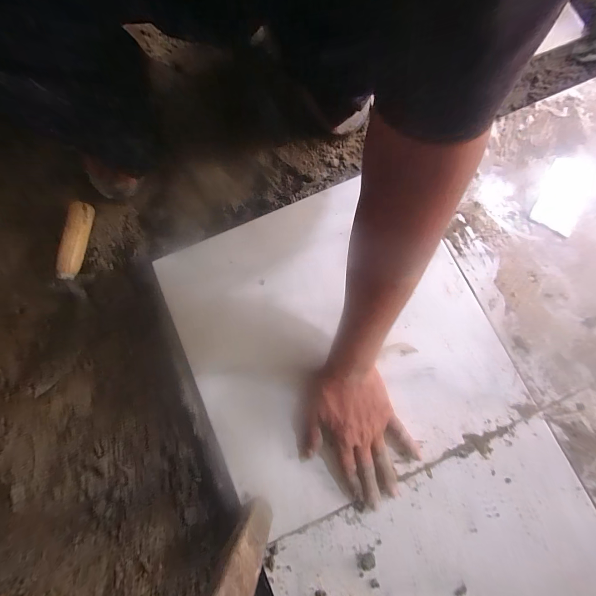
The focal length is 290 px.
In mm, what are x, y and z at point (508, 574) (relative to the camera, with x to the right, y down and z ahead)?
(249, 327, 344)

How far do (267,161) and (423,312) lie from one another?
0.358 meters

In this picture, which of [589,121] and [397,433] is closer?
[397,433]

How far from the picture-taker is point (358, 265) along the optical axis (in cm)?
27.2

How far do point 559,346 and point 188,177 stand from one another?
0.604 m

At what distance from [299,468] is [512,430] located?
0.910ft

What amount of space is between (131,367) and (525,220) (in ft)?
2.091

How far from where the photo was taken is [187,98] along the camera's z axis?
46.1cm

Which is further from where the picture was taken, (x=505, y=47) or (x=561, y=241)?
(x=561, y=241)

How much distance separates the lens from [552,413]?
379mm

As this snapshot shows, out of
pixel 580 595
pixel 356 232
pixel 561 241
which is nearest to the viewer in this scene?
pixel 356 232

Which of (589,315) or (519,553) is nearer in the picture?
(519,553)

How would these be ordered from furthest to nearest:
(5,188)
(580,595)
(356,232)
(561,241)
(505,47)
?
(5,188) > (561,241) > (580,595) > (356,232) > (505,47)

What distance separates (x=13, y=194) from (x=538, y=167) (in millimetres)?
878

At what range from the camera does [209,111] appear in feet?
1.588

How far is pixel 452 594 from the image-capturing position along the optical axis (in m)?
0.343

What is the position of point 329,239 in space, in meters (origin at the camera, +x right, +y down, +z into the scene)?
(0.046, -0.086, 0.426)

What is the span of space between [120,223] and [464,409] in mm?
595

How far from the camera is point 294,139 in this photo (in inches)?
20.53

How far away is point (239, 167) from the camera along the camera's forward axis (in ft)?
1.643

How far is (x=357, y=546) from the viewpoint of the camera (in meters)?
0.352

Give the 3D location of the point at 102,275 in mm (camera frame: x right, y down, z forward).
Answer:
(-316, -36, 472)

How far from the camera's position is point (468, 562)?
0.348 meters
